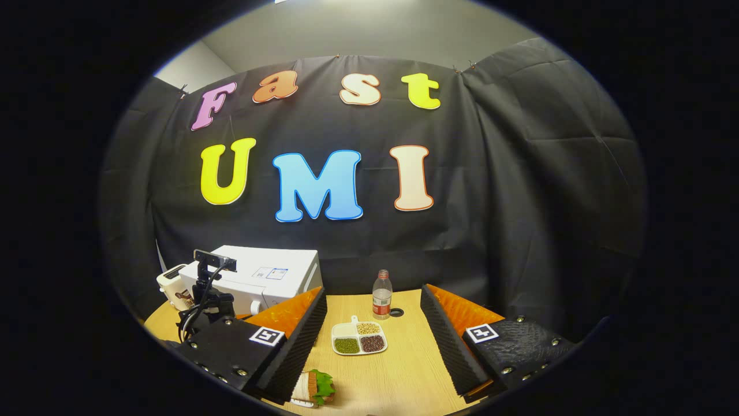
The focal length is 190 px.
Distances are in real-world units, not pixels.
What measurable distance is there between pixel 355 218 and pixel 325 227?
0.411ft

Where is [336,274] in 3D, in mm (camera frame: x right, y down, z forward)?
(-141, 296, 716)

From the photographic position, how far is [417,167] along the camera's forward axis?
73.8 centimetres

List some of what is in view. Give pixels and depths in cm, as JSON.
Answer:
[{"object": "microwave", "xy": [259, 281], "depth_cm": 36.8}, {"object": "tray", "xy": [359, 339], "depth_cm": 42.2}]

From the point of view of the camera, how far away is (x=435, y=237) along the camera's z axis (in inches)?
30.30

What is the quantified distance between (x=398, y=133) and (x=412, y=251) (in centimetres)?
57.0

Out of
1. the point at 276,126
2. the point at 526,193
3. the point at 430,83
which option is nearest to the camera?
the point at 526,193

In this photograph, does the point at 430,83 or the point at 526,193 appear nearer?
the point at 526,193

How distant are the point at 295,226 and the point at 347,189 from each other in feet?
0.86

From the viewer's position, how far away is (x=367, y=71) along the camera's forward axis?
66.4 cm

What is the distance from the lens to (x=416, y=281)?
76.4 centimetres

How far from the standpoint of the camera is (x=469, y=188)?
740mm

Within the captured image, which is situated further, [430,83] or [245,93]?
[430,83]

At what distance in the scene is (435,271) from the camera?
30.38 inches

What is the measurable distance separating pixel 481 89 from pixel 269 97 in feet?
3.38

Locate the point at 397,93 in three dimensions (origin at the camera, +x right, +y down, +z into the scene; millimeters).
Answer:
(125, -629, 698)

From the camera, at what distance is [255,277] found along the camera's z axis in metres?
0.38

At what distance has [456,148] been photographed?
2.440ft
